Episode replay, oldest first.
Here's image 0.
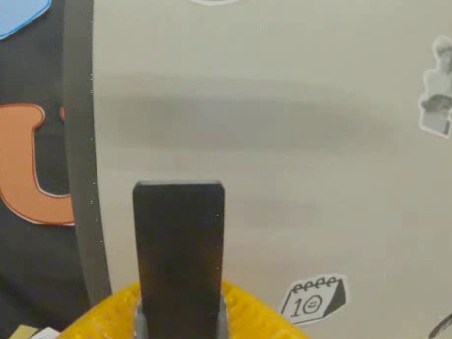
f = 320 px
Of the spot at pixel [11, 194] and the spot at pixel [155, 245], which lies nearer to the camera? The spot at pixel [155, 245].
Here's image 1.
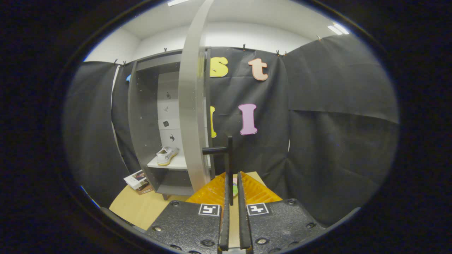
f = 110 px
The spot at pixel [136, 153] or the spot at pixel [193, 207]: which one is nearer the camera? The spot at pixel [193, 207].
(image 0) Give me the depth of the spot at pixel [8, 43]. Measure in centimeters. 51.3 cm.
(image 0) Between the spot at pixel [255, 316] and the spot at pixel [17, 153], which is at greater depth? The spot at pixel [17, 153].
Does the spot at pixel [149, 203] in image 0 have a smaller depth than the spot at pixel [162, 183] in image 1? Yes.
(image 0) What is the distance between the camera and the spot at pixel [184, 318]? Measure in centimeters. 11.2 cm.
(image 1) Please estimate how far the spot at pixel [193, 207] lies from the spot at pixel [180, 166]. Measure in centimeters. 17.5 cm.
